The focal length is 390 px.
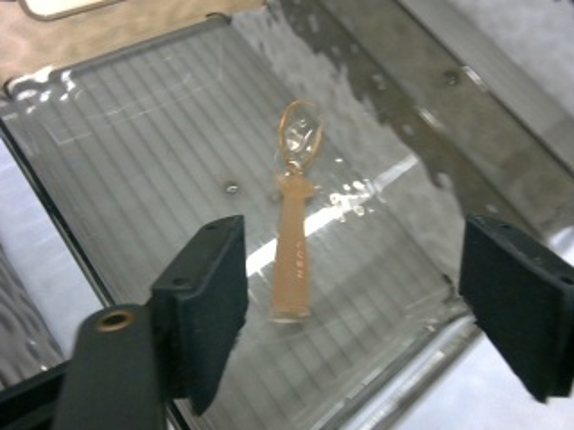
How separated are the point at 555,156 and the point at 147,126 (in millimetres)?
224

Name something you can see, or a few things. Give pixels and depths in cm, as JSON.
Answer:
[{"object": "light wooden spoon", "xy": [293, 242], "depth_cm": 20.8}]

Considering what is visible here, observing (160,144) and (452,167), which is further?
(160,144)

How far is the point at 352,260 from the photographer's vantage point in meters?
0.22

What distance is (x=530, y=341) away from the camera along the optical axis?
75 mm

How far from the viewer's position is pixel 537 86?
0.30 meters

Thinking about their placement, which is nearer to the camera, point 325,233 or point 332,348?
point 332,348

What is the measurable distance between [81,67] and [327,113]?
15.4 centimetres

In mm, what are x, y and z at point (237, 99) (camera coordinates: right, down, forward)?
(-31, -76, 258)

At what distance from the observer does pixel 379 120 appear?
21.1 cm

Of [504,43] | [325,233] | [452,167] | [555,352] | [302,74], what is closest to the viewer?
[555,352]

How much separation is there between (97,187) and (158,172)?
0.104 ft

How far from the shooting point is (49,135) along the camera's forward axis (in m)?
0.23

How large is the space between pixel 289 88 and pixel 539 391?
9.06 inches

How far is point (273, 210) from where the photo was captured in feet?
0.75

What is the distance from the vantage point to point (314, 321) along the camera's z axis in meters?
0.20

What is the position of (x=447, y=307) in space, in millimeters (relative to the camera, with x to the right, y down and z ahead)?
(93, 54, 217)

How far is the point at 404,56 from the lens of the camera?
0.728 ft
